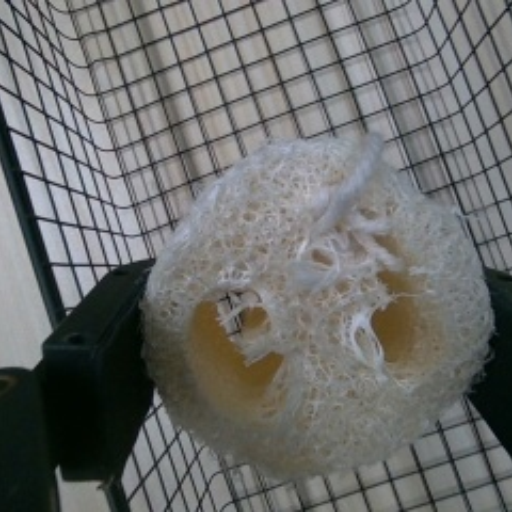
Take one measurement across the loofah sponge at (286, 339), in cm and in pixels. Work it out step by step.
Real size ≈ 5.5 cm
Edge pixels: (195, 431), (427, 199)
Size in pixels = √((427 − 195)² + (431 − 199)²) = 328 px
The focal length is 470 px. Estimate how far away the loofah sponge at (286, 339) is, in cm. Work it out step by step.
Distance = focal length × real size / size in pixels = 470 × 5.5 / 328 = 7.9 cm
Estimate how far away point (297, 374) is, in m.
0.07
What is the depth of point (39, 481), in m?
0.05
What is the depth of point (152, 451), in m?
0.20
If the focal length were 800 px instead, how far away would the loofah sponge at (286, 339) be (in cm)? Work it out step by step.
Distance = focal length × real size / size in pixels = 800 × 5.5 / 328 = 13.4 cm
